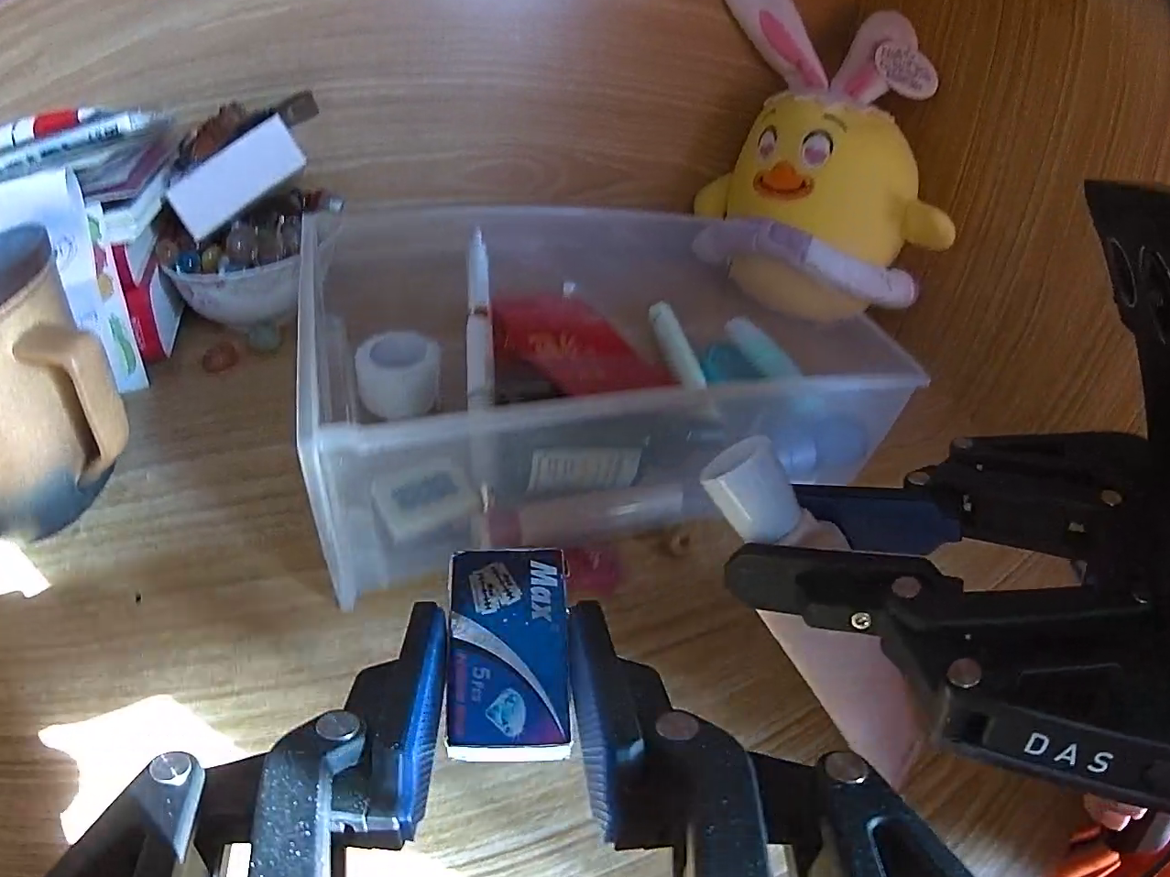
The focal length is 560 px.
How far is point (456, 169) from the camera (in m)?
0.34
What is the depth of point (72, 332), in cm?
14.2
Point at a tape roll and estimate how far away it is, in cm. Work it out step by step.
Location: (398, 373)
Edge pixels: (356, 378), (441, 372)
Size in pixels = √((441 − 356)² + (378 − 372)²) = 85 px
Actual size ≈ 3.7 cm
Depth = focal length × actual size / size in pixels = 560 × 3.7 / 85 = 24.4 cm
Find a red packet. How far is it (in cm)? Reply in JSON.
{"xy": [574, 343], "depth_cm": 24.9}
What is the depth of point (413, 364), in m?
0.25
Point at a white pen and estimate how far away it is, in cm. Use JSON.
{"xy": [479, 325], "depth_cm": 23.3}
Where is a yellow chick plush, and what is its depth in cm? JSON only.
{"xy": [822, 189], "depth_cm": 28.7}
